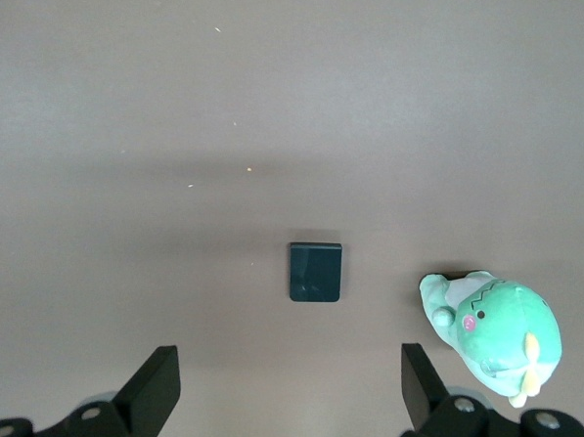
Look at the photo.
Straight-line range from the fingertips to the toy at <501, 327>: 11.7 in.
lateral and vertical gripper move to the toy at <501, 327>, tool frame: 7.9 in to the right / 3.1 in down.
